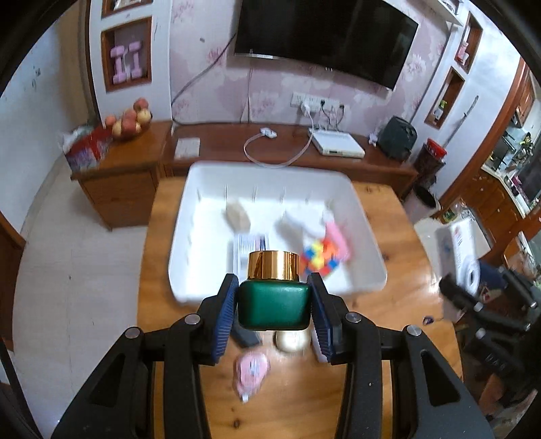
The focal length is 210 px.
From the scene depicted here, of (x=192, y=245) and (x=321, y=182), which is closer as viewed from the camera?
(x=192, y=245)

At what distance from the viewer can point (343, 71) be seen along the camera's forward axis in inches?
35.72

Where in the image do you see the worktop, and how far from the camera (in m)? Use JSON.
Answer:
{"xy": [399, 270], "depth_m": 0.389}

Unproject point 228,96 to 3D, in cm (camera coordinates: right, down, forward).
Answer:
(-24.7, -74.0, 101.1)

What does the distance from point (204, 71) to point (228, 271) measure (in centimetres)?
107.3

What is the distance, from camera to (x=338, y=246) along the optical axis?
369 mm

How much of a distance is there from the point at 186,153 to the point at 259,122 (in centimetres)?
53.1

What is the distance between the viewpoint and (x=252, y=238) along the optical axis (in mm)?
337

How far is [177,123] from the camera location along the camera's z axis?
1068 millimetres

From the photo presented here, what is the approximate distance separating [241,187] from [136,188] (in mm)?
694

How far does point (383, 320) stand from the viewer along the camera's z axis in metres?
0.316

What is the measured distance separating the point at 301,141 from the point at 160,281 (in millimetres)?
1089

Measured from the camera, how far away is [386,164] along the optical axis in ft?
3.972

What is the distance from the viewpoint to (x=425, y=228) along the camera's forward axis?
1464 mm

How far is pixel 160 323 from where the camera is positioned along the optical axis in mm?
258

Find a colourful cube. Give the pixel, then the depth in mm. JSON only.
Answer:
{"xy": [320, 258], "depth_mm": 311}

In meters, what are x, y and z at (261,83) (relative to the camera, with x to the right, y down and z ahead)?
(-0.053, -0.804, 0.981)

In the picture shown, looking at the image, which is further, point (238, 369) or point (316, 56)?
point (316, 56)

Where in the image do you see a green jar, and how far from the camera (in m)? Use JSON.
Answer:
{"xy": [274, 306], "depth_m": 0.093}
